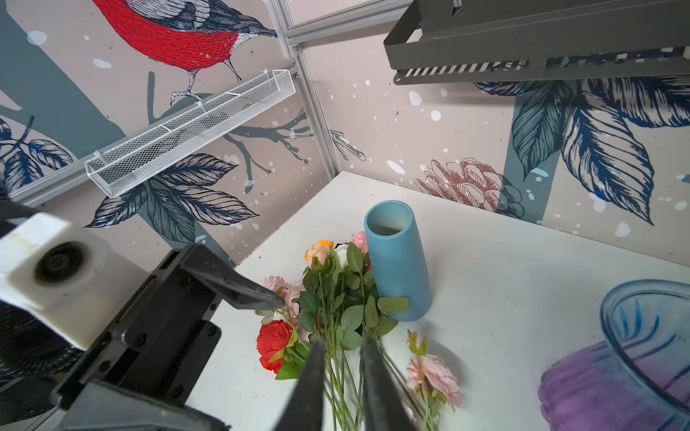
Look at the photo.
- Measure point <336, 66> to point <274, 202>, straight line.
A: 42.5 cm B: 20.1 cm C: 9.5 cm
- A: 42.5 cm
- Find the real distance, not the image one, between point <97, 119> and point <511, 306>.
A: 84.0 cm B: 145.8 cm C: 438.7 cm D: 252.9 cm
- A: 84.0 cm
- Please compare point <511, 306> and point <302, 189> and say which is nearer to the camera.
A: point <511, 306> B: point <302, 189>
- A: point <511, 306>
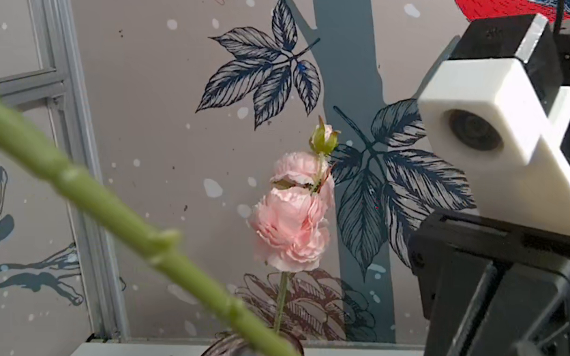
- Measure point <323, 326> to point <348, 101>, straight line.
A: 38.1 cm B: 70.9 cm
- A: 38.1 cm
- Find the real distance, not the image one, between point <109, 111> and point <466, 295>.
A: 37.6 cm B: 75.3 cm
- B: 75.3 cm
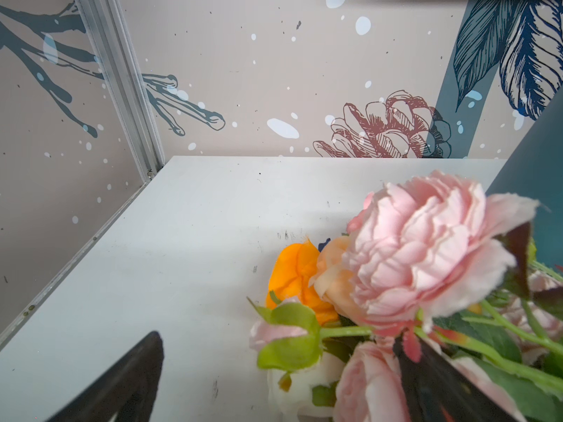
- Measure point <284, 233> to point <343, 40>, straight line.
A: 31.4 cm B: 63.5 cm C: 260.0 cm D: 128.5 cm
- A: 31.4 cm
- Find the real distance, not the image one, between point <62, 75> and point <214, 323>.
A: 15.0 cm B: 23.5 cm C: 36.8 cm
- C: 36.8 cm
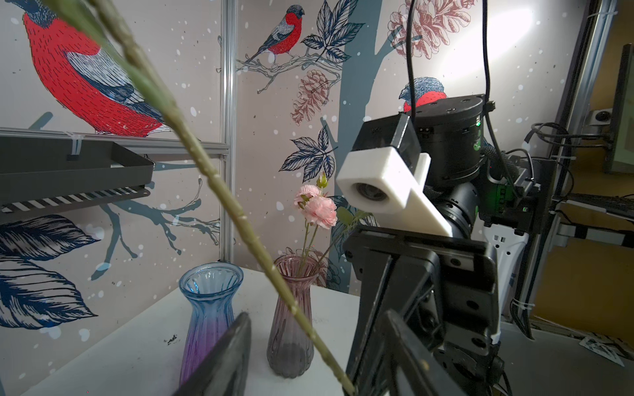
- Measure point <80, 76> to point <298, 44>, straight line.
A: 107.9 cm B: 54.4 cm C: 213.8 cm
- B: 54.4 cm
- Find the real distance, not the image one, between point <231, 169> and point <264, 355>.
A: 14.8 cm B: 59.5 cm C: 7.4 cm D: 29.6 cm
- B: 59.5 cm
